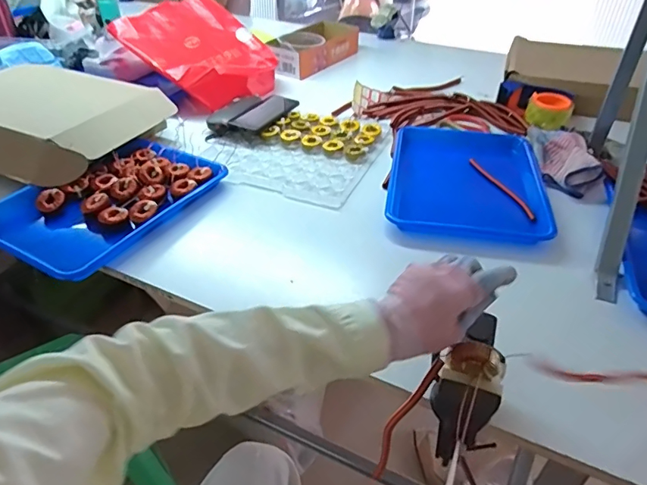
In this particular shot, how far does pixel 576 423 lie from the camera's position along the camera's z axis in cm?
45.5

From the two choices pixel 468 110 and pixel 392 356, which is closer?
pixel 392 356

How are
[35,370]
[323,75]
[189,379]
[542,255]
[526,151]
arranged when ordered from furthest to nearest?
1. [323,75]
2. [526,151]
3. [542,255]
4. [189,379]
5. [35,370]

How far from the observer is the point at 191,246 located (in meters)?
0.744

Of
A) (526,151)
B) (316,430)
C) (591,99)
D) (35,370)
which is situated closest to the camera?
(35,370)

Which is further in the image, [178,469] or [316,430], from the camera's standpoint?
[316,430]

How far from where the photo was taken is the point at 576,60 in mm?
1122

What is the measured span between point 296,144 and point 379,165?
6.65 inches

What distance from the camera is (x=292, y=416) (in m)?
1.072

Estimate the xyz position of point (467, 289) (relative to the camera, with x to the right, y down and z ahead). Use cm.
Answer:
(12.3, 4.0, 40.3)

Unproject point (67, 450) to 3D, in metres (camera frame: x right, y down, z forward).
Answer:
(-0.143, 0.116, 0.264)

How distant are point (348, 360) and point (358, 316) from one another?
3.8 centimetres

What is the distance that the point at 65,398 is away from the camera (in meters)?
0.282

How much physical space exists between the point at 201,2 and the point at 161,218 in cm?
68.3

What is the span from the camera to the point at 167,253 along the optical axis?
28.80 inches

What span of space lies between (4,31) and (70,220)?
32.03 inches

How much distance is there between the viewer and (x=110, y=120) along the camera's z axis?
86.9cm

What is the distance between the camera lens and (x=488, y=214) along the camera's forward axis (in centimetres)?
76.5

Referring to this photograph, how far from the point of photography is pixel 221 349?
355 mm

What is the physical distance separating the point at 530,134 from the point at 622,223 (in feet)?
1.155

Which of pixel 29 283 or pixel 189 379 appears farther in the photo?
pixel 29 283

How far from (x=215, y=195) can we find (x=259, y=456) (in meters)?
0.412

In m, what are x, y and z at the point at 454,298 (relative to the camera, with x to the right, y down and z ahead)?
(0.111, 0.048, 0.401)
